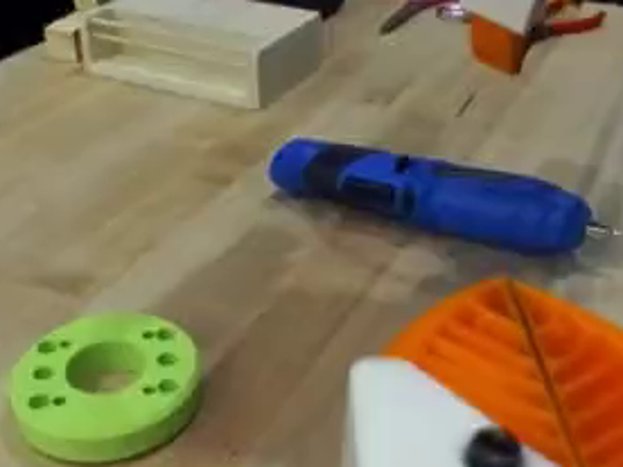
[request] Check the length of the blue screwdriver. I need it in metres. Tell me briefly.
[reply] Roughly 0.226 m at its longest.
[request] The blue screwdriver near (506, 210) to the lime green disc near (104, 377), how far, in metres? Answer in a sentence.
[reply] It comes to 0.245 m.
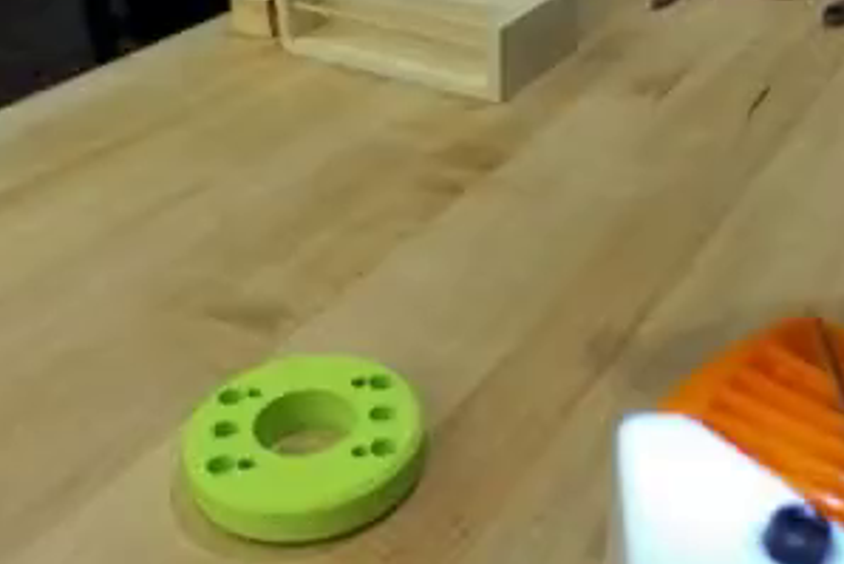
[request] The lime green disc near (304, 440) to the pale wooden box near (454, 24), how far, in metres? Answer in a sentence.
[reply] It comes to 0.362 m.
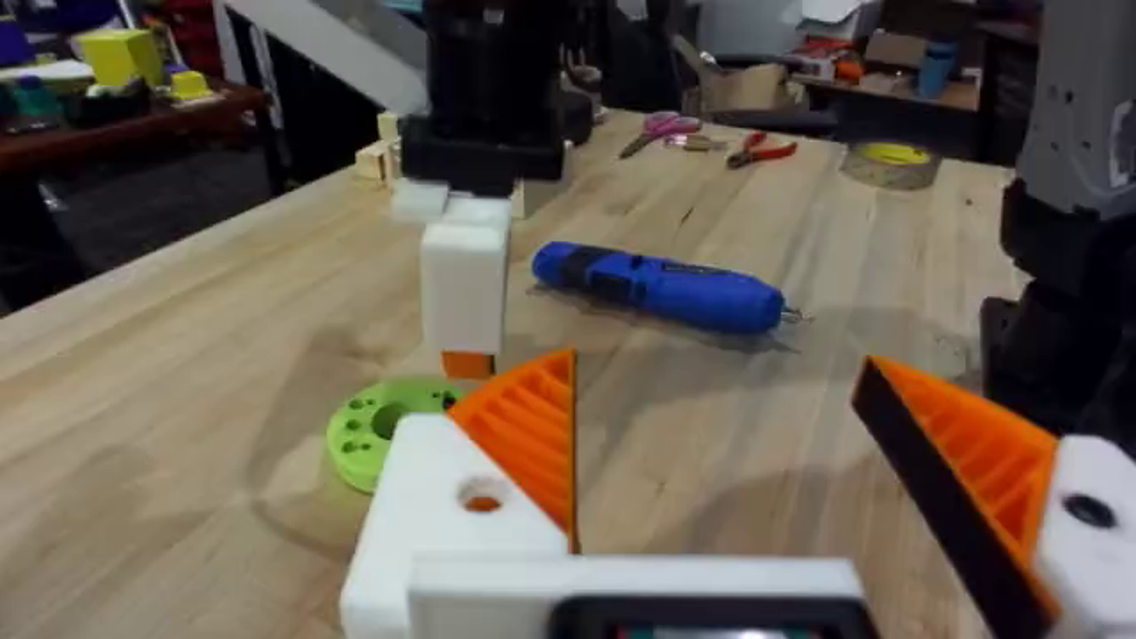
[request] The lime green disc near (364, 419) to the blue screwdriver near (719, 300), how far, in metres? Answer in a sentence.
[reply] It comes to 0.265 m.
